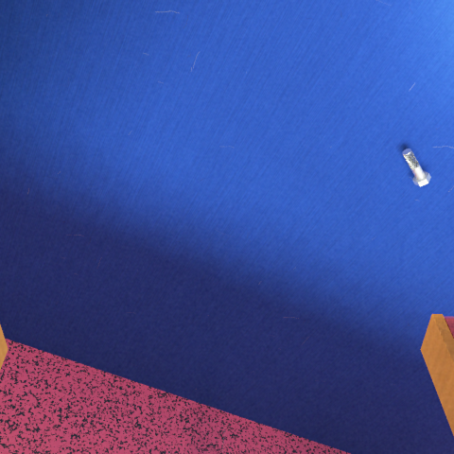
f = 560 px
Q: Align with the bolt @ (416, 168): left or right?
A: Easy: right.
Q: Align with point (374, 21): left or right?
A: Easy: right.
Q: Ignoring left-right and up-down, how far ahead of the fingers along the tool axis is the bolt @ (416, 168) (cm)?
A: About 22.3 cm along the axis.
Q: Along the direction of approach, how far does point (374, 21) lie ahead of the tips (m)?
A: About 0.228 m.
